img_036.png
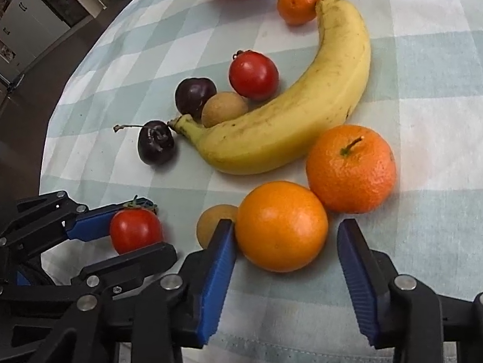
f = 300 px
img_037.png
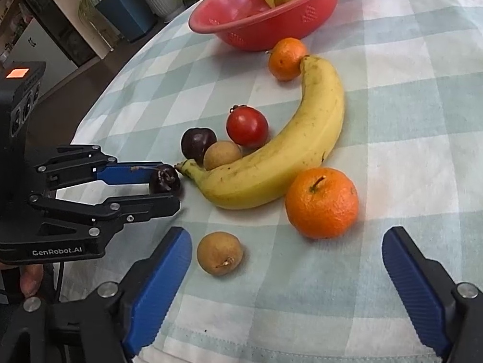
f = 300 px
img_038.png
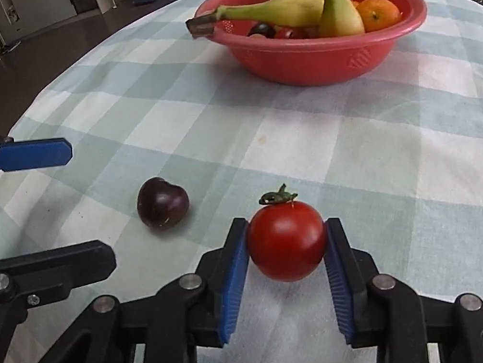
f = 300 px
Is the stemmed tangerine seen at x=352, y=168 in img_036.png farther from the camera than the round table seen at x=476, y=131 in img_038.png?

No.

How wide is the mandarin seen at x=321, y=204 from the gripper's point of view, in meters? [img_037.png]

Around 0.038 meters.

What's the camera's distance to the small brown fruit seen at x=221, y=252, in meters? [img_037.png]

Around 0.154 meters.

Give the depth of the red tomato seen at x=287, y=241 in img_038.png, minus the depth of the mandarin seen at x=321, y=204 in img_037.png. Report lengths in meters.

-0.039 meters.

